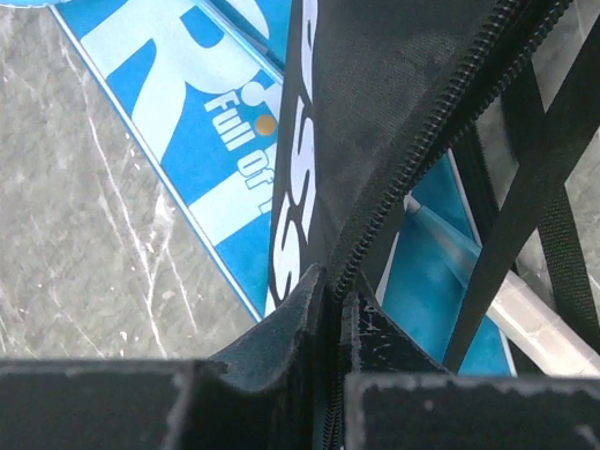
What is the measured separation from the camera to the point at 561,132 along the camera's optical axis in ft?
0.781

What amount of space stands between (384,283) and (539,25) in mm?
189

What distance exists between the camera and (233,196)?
11.41 inches

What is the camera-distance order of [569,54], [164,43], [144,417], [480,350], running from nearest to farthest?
[144,417], [569,54], [480,350], [164,43]

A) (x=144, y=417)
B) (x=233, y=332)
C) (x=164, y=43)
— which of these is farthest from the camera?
(x=233, y=332)

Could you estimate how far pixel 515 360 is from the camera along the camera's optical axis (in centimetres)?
25.8

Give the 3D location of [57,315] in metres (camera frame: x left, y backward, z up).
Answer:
(0.168, -0.370, -0.063)

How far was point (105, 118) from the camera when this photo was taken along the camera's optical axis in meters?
0.327

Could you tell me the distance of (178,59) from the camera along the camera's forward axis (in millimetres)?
285

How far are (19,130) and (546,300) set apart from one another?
1.140ft

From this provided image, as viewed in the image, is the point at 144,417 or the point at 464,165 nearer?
the point at 144,417

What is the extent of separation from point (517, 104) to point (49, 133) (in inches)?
11.47

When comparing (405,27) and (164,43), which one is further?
(164,43)

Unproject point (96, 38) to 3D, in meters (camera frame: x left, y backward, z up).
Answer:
(0.116, -0.300, 0.108)

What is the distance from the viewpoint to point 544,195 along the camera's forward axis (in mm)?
246

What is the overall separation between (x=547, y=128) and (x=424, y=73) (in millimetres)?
161

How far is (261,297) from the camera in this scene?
0.297 m

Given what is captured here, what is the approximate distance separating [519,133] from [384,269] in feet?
0.329

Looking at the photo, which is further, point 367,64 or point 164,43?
point 164,43

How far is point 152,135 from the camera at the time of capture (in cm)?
29.7

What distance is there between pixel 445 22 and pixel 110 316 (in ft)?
1.025

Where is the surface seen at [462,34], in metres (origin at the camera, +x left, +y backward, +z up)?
(-0.035, -0.104, 0.041)

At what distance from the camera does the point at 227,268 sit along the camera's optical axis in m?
0.300
